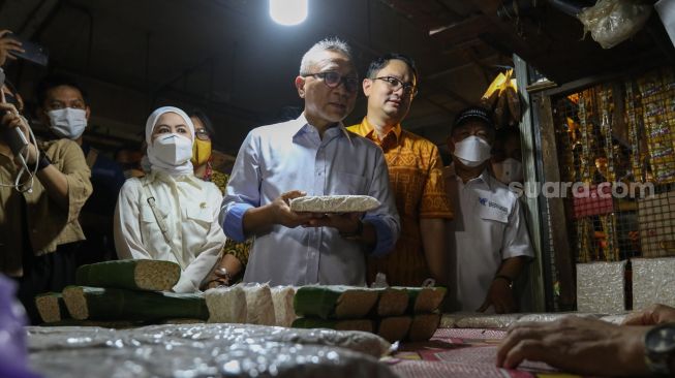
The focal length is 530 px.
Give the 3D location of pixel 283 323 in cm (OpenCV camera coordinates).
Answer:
(-16, 41, 162)

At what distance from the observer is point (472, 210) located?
3451mm

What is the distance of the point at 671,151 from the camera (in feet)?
9.72

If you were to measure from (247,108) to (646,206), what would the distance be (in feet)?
26.4

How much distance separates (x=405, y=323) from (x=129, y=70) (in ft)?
27.2

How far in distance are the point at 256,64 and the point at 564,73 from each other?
5.95 meters

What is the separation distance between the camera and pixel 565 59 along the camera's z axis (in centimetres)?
320

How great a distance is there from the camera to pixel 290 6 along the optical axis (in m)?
4.38

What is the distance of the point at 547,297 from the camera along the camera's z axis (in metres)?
3.47

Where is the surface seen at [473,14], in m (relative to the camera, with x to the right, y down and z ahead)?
(0.80, -1.02, 3.13)

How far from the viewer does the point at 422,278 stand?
9.79ft

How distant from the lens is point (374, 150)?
270 cm

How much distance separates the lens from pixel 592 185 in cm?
332

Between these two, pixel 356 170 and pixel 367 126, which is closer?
pixel 356 170

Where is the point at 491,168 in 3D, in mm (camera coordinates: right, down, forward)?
(1137, -149, 3945)

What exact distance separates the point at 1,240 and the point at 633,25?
3252 millimetres

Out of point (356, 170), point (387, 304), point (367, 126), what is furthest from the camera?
point (367, 126)

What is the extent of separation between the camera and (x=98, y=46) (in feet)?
25.7

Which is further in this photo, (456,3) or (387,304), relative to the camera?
(456,3)

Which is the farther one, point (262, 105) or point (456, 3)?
point (262, 105)

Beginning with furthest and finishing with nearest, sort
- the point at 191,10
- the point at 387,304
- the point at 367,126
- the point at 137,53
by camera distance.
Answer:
the point at 137,53, the point at 191,10, the point at 367,126, the point at 387,304

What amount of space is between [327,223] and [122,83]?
26.4 feet

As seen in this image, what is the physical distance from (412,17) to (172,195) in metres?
1.84
